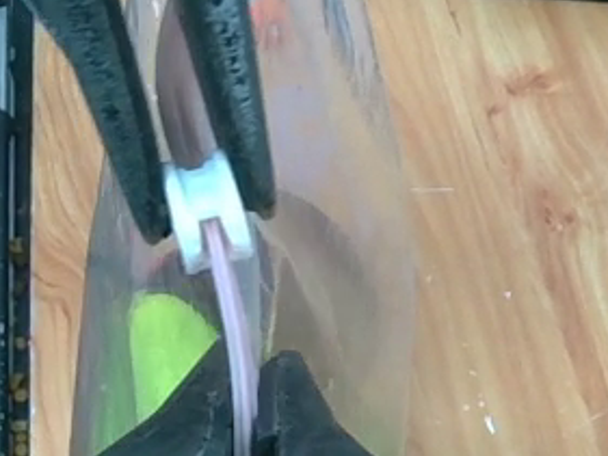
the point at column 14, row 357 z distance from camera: 0.453 m
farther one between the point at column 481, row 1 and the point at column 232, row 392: the point at column 481, row 1
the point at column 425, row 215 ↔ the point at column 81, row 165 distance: 0.187 m
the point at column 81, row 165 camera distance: 0.503 m
